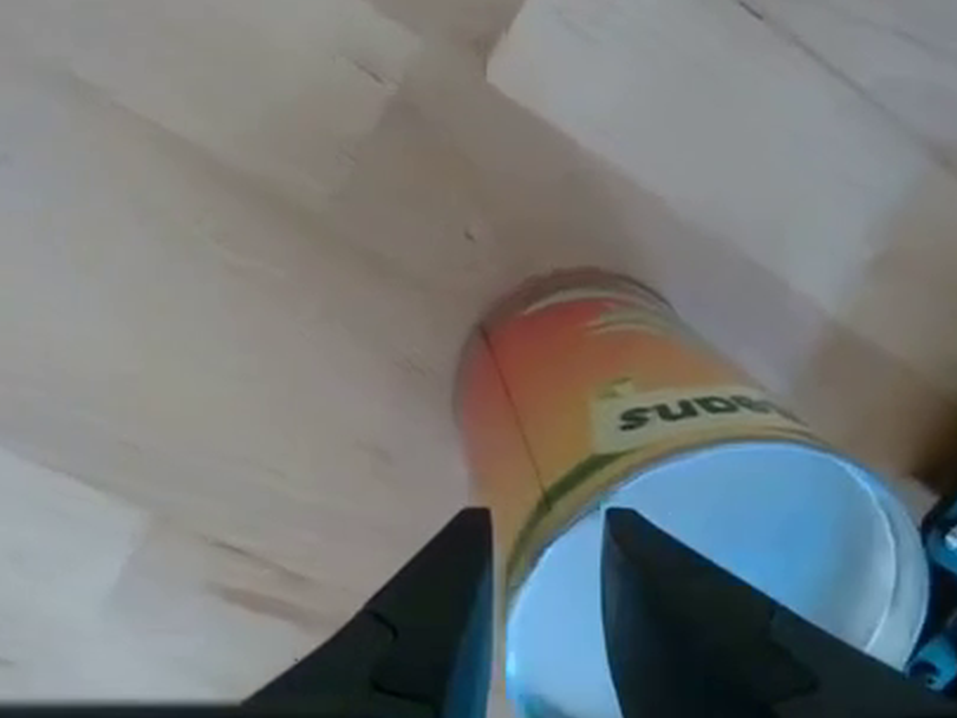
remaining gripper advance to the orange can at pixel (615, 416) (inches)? 0.7in
